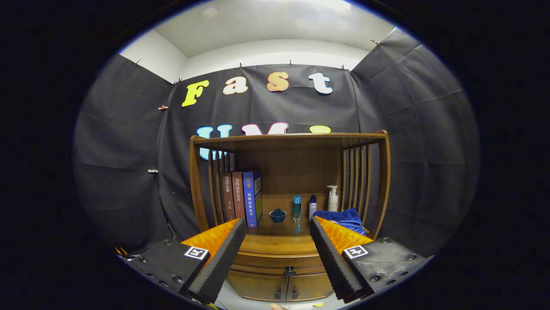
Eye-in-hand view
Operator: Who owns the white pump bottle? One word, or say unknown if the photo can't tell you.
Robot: Unknown
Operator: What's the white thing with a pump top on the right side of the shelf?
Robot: A pump bottle
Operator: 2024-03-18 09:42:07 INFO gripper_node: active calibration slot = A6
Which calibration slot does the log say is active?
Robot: Slot A6
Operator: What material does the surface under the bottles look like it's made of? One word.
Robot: Wood
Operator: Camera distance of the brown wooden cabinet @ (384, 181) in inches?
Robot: 12.0 in.
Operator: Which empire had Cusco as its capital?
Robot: Cusco was the capital of the Inca Empire.
